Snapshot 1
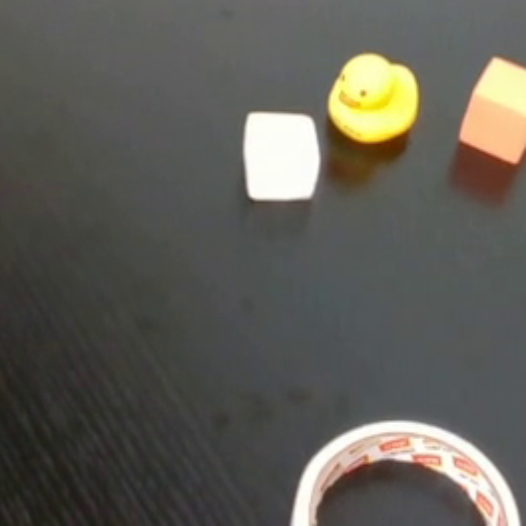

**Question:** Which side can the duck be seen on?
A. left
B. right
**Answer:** B

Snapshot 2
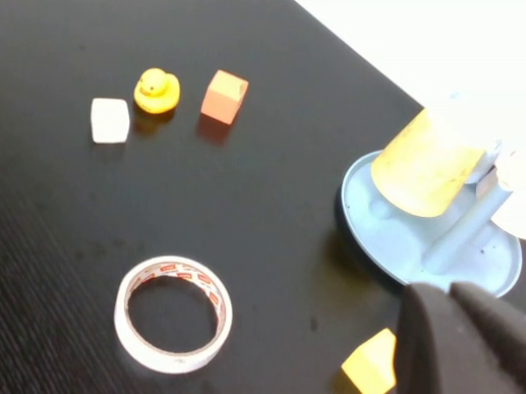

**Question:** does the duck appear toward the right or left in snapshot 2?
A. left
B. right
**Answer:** A

